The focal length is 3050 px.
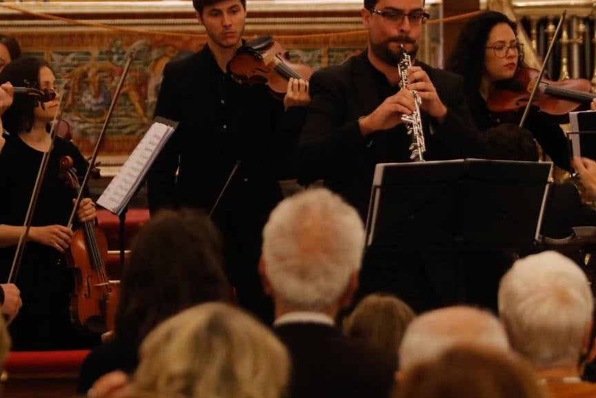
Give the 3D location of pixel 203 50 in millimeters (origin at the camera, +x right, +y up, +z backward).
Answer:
(-351, 551, -11346)

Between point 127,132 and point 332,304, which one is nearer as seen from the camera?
point 332,304

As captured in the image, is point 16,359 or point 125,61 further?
point 125,61

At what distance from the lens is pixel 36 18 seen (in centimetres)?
1640

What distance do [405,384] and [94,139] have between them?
39.0ft

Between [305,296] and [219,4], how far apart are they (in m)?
4.51

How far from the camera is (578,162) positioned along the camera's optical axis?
1203 centimetres

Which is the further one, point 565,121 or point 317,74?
point 565,121

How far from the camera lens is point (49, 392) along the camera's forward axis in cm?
960

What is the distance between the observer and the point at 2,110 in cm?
1125

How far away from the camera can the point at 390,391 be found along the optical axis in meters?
6.33

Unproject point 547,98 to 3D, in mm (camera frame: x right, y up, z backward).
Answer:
(1102, 443, -13444)

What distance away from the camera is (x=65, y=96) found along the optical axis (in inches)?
632

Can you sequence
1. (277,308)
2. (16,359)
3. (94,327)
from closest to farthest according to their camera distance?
1. (277,308)
2. (16,359)
3. (94,327)

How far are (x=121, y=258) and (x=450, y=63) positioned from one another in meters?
2.01

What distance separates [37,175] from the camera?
11.5 metres

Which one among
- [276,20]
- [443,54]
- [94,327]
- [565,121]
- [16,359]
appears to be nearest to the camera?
[16,359]

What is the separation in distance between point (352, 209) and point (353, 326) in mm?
328

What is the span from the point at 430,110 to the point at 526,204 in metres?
0.42

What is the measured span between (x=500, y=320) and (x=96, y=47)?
981 centimetres

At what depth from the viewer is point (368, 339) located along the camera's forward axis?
721 centimetres

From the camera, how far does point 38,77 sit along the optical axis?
39.8 feet

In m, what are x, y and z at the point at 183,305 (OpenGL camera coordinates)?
(-0.27, -0.25, -7.17)
